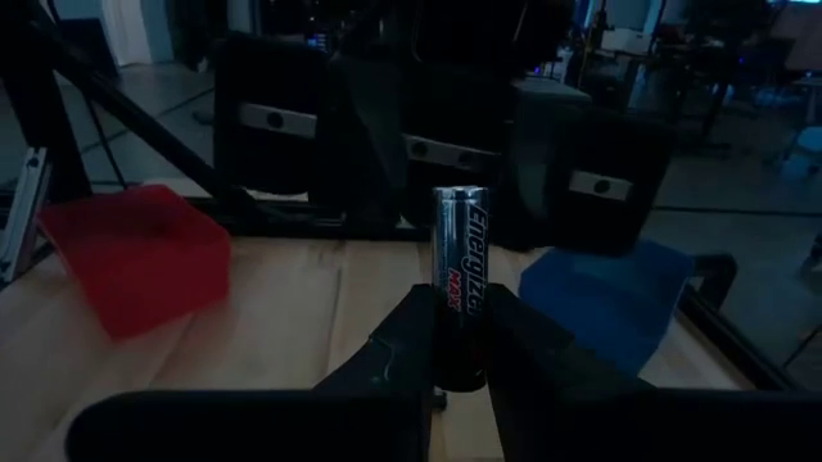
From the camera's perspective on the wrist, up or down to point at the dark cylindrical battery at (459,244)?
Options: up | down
up
